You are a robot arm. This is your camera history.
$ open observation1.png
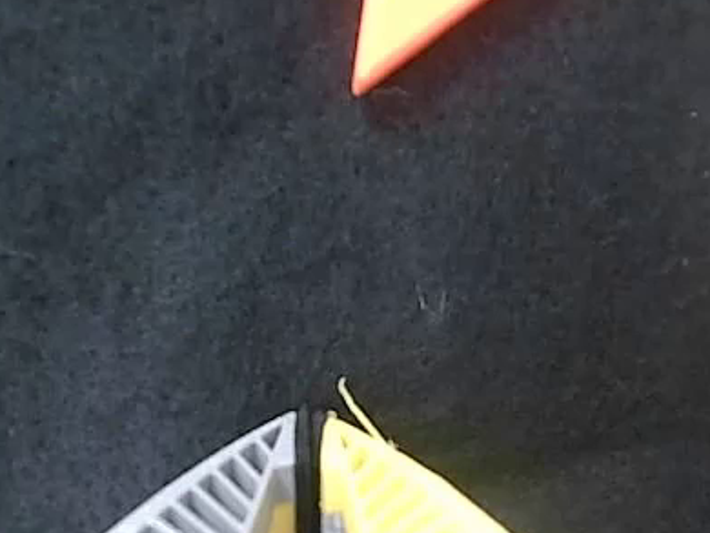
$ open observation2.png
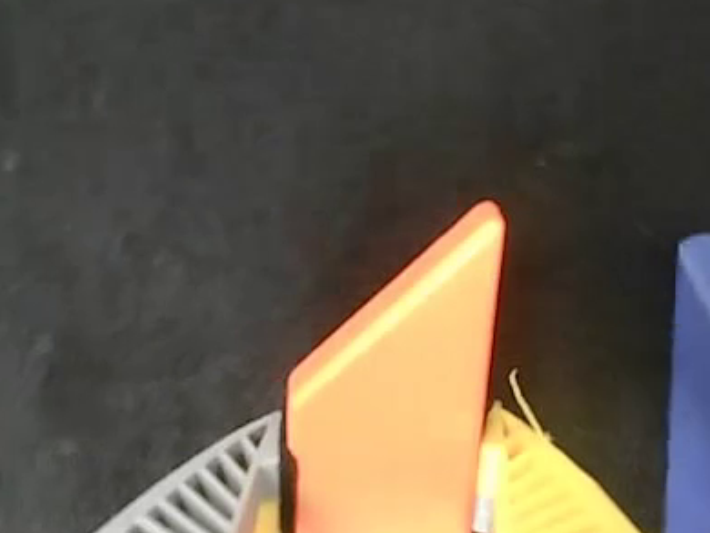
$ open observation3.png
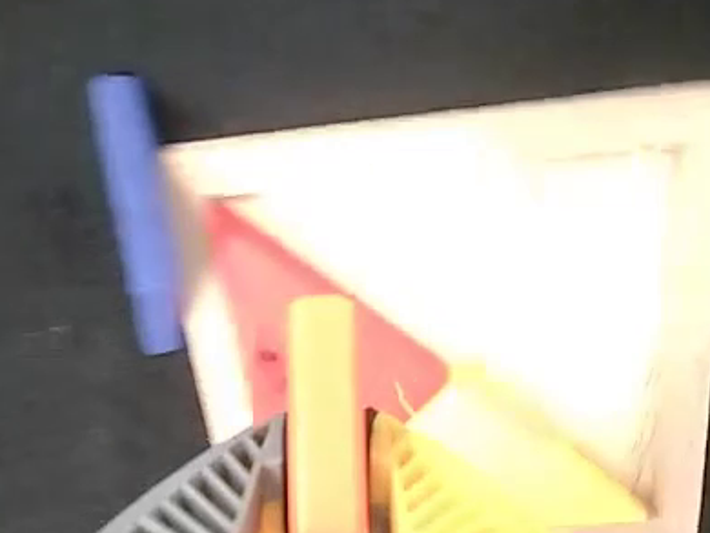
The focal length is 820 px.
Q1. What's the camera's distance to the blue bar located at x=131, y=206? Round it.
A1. 0.18 metres.

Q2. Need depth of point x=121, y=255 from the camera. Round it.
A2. 0.20 metres.

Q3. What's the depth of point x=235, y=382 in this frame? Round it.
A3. 0.21 metres.

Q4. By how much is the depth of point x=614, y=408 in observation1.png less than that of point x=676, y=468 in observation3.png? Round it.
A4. 0.11 metres.

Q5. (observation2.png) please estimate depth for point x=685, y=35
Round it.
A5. 0.12 metres.

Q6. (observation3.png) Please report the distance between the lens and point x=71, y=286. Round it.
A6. 0.21 metres.

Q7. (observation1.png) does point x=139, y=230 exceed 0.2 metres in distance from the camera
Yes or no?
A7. No.

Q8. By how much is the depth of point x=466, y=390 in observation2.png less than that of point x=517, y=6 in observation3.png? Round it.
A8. 0.07 metres.

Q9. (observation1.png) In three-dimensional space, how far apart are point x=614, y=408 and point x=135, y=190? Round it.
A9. 0.07 metres.

